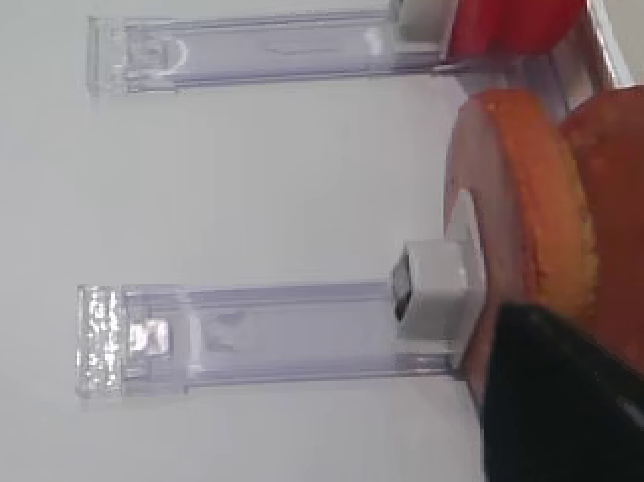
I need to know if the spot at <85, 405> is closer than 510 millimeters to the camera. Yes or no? Yes.
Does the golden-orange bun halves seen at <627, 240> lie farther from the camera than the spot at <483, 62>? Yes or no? No.
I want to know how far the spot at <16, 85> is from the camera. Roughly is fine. The spot at <16, 85> sits about 385 millimeters away.
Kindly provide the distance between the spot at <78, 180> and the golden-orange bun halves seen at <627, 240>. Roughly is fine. Somewhere around 194 millimeters.
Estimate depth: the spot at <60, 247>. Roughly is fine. It's about 351 millimeters away.
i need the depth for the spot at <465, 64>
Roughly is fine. It's roughly 400 millimeters from the lens.
